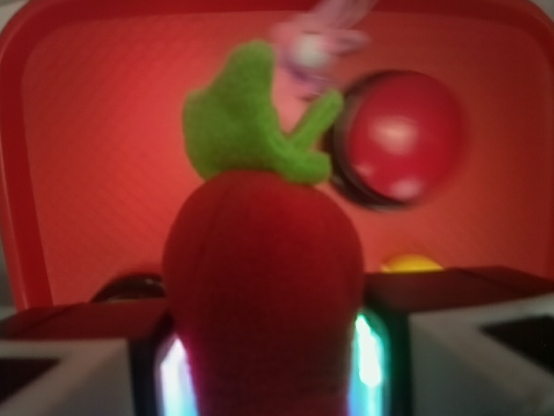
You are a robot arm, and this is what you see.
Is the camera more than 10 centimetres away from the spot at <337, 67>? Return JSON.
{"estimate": true}
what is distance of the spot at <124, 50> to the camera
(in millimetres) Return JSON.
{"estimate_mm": 172}
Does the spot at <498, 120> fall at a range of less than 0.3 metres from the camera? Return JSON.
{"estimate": true}
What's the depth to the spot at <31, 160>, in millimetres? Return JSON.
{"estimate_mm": 176}
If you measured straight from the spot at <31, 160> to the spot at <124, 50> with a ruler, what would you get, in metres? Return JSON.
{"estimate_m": 0.090}
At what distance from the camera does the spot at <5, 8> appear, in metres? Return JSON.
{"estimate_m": 0.153}
